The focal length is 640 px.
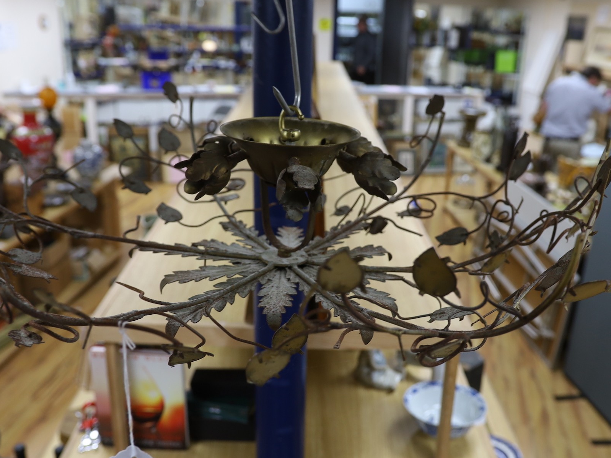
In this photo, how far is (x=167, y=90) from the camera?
1049 millimetres

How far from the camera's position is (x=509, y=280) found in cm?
442

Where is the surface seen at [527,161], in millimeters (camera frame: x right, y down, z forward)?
(328, -99, 929)

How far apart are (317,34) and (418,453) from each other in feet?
27.4

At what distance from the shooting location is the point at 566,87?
19.4ft

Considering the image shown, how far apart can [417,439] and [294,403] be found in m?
0.51

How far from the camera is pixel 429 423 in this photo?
159cm

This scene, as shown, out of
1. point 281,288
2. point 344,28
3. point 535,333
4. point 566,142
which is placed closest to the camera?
point 281,288

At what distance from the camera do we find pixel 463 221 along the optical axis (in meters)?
5.41

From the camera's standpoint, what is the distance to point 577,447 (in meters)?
3.18

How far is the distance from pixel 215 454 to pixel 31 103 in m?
7.09

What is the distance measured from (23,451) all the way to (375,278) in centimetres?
189

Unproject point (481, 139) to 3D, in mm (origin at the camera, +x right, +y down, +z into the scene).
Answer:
(1447, -733, 5185)

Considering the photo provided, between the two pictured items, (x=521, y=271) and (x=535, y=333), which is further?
(x=521, y=271)

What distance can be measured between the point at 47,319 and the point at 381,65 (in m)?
9.99

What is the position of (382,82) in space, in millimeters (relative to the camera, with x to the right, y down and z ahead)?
(1234, -2336, 10151)

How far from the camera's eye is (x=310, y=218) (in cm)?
73

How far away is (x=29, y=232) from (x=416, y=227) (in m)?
0.87

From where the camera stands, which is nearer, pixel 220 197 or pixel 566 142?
pixel 220 197

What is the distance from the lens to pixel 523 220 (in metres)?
1.73

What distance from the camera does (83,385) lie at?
193cm

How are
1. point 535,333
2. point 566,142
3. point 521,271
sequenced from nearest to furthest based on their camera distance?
1. point 535,333
2. point 521,271
3. point 566,142
